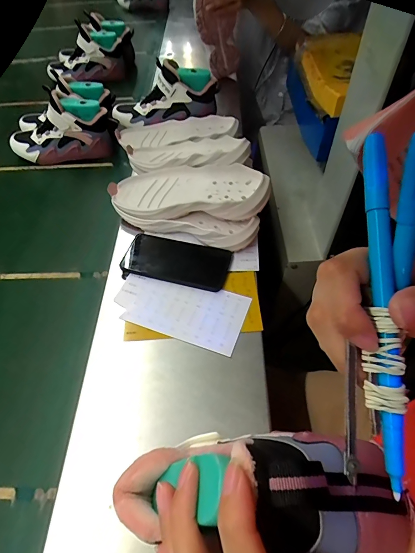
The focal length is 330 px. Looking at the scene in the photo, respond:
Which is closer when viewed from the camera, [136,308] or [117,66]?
[136,308]

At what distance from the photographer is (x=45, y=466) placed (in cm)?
38.8

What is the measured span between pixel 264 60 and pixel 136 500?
3.445 ft

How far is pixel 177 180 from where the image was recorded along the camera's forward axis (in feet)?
1.852

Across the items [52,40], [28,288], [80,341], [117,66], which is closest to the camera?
[80,341]

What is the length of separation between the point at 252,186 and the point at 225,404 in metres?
0.314

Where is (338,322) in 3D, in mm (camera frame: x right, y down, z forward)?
(60, 21, 150)

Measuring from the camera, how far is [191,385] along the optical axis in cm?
40.9

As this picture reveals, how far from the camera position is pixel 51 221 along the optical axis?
64.2 centimetres

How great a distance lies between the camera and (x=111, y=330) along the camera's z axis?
45.5 cm

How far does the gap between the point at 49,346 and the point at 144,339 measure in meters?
0.148

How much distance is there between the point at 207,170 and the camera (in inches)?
21.07

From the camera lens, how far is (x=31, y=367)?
463 millimetres

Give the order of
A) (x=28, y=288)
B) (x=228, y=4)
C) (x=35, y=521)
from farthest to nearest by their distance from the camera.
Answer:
(x=228, y=4), (x=28, y=288), (x=35, y=521)

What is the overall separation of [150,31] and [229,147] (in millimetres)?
843

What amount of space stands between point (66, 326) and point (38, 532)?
24.4 cm

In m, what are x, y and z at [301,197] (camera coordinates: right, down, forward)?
(0.191, -0.160, 0.665)

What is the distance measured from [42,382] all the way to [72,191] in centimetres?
40.7

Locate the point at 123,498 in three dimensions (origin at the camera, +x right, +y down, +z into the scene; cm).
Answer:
(-4.9, 13.1, 19.4)

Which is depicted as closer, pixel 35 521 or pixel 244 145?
pixel 35 521

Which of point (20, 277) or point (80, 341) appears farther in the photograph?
point (20, 277)

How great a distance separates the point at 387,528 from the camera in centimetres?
15.1

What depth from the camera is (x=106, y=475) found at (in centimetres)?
36.0
